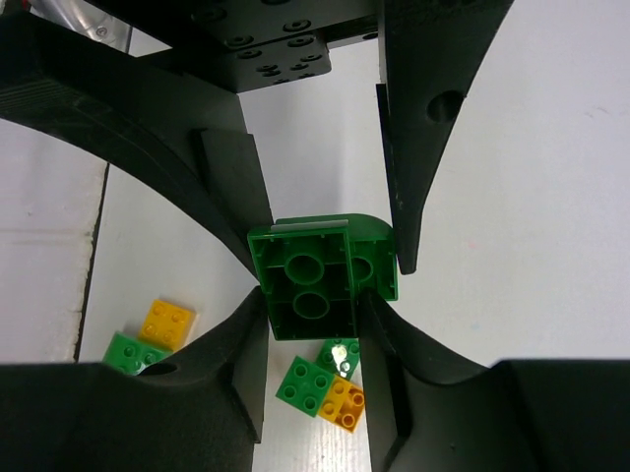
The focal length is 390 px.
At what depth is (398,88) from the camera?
0.08m

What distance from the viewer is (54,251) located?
327 millimetres

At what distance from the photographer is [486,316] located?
12.95 inches

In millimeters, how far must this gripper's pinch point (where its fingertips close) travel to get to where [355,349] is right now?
178

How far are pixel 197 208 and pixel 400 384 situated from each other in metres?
0.08

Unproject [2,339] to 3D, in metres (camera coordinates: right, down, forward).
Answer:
(-0.255, 0.081, 0.308)

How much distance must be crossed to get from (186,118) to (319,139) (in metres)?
0.27

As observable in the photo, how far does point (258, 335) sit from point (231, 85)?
86mm

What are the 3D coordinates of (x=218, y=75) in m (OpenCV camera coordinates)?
(-0.032, -0.051, 0.120)

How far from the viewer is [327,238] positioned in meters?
0.13

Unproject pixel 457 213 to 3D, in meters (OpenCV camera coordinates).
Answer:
(0.125, -0.022, 0.350)

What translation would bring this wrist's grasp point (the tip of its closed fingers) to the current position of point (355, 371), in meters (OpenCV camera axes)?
(0.031, 0.084, 0.165)

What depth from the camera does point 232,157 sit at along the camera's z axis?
0.423ft

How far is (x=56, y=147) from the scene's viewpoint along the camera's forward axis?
349 millimetres

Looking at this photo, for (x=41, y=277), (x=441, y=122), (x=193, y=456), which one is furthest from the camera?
(x=41, y=277)

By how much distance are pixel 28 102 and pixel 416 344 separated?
0.09 meters

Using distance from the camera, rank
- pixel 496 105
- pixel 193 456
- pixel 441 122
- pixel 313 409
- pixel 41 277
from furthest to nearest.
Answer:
pixel 496 105
pixel 41 277
pixel 313 409
pixel 441 122
pixel 193 456

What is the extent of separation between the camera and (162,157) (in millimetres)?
96

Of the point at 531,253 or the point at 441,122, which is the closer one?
the point at 441,122

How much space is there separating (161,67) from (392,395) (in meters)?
0.10

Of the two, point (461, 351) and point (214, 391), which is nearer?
point (214, 391)

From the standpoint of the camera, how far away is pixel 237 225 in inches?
4.93

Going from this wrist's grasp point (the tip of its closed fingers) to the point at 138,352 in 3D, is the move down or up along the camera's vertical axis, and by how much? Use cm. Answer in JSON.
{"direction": "down", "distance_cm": 6.0}

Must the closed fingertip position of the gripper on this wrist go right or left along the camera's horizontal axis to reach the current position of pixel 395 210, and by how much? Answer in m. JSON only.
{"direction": "right", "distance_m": 0.026}

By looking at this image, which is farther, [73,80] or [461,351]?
[461,351]

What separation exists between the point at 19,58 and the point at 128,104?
0.069ft

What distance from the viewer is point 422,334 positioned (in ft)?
0.32
